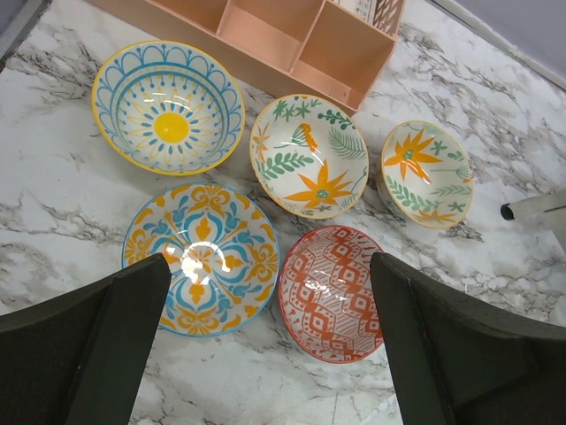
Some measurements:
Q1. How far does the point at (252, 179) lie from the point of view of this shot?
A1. 357 millimeters

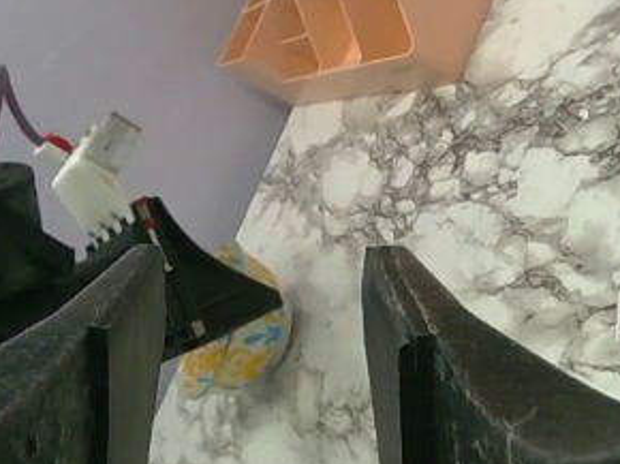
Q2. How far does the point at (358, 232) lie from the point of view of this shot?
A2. 618 millimeters

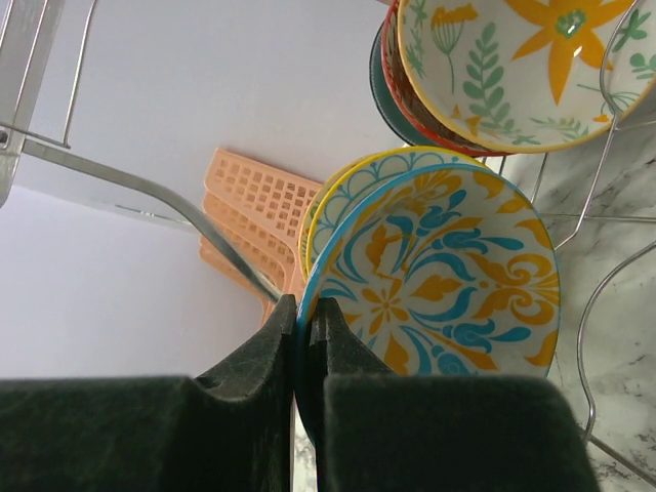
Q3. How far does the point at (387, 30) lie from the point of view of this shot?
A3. 231 millimeters

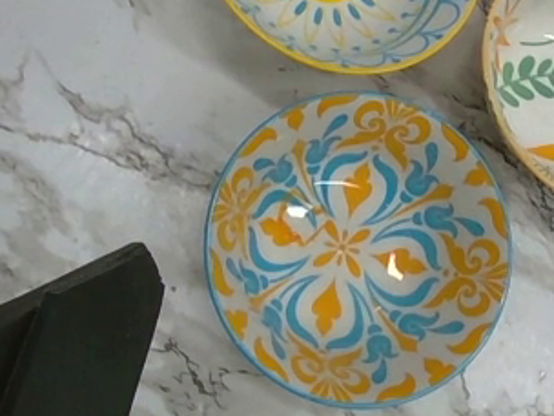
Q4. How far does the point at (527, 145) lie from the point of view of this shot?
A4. 334 millimeters

